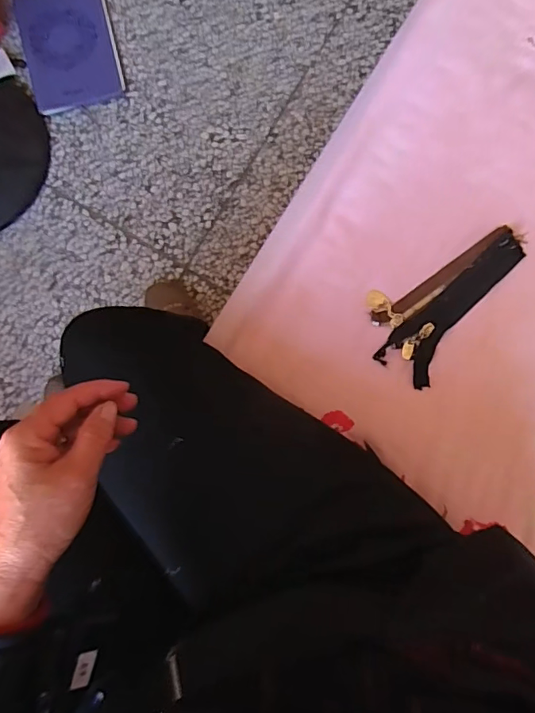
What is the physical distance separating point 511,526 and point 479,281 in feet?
0.796

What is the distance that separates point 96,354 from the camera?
0.507m

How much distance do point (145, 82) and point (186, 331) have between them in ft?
2.437

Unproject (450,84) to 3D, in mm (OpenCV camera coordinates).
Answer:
(190, -283, 509)

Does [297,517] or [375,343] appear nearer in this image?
[297,517]

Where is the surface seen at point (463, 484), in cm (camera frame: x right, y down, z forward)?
(19.5, 12.6, 48.6)

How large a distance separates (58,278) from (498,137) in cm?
82.8

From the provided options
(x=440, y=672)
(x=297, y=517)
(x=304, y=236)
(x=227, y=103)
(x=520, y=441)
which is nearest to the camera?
(x=440, y=672)

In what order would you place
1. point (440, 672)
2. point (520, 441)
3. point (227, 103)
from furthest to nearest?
point (227, 103) > point (520, 441) > point (440, 672)

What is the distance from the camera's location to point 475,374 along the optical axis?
495 mm

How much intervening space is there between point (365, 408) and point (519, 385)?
15.4 cm

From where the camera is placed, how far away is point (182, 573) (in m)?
0.416

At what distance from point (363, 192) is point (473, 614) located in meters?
0.401

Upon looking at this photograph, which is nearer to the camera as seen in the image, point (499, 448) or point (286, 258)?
point (499, 448)

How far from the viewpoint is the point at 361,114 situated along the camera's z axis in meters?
0.529

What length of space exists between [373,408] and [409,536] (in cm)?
16.1

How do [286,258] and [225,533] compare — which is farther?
[286,258]

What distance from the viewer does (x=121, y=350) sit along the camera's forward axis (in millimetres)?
508

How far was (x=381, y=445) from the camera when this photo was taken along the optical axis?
50.4cm

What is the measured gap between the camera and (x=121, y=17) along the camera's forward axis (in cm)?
104.3

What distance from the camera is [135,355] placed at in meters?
0.508

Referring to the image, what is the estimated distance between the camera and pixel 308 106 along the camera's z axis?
3.294ft

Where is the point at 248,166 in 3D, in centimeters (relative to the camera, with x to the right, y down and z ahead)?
(-3.9, -38.4, 100.3)
